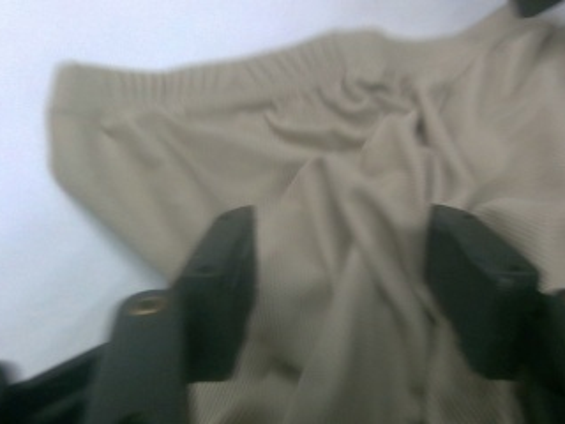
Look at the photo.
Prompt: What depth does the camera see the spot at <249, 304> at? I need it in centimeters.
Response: About 9.1 cm.

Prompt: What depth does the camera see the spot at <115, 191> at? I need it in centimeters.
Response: About 14.7 cm.

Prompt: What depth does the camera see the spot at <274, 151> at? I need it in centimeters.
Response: About 16.6 cm.

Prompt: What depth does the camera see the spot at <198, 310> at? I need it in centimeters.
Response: About 7.2 cm.

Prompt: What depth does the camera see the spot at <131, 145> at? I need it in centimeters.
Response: About 16.7 cm.

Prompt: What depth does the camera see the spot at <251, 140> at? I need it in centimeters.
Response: About 16.9 cm.

